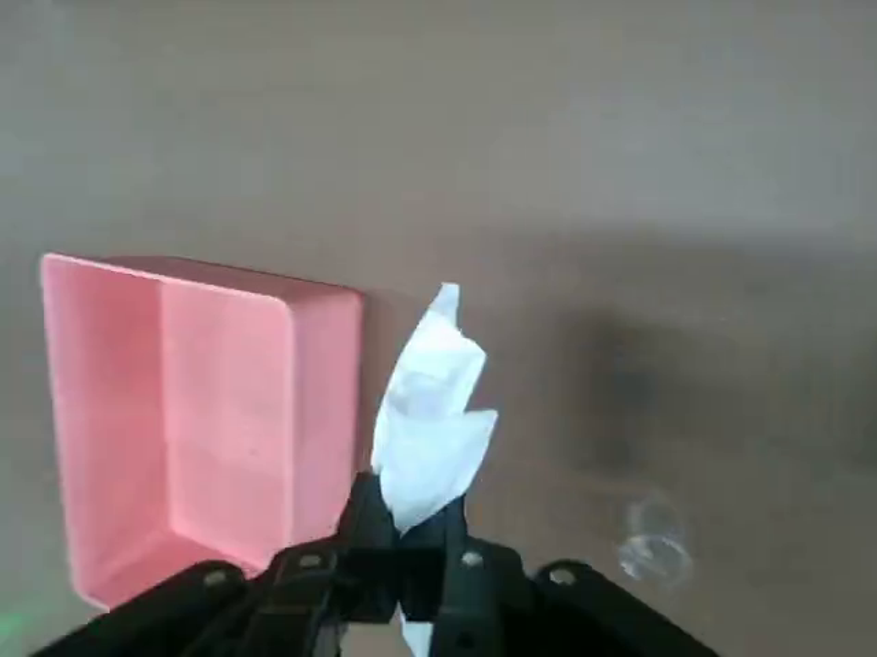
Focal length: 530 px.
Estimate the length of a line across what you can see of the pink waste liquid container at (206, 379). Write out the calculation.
Real size ≈ 25.6 cm
Edge pixels: (56, 430), (354, 437)
Size in the image = √((354 − 56)² + (437 − 430)²) = 298 px
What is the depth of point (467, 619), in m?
0.09
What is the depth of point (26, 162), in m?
0.55
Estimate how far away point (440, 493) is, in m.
0.13
